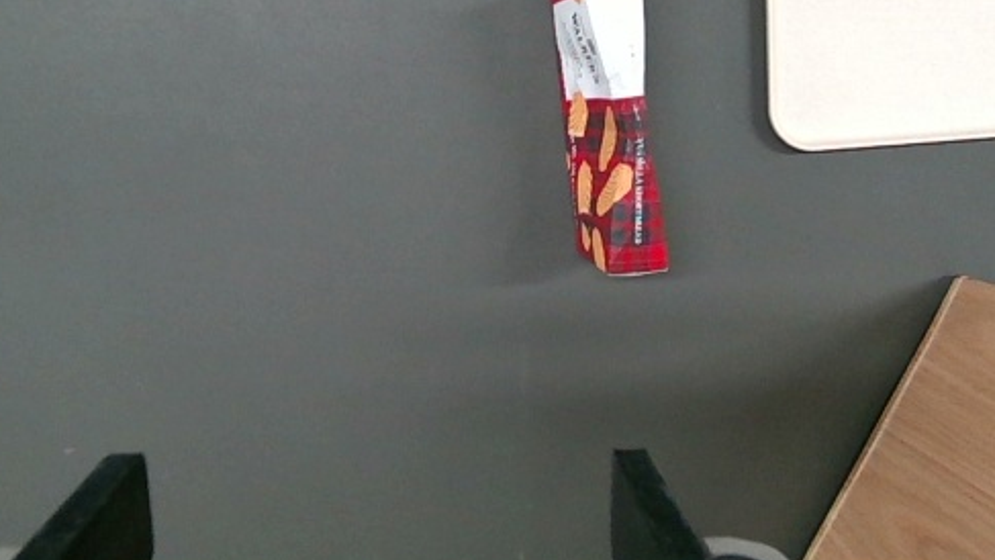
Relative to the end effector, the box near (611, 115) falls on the right.
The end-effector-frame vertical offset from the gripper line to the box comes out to 5.0 centimetres up.
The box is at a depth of 53.3 centimetres.
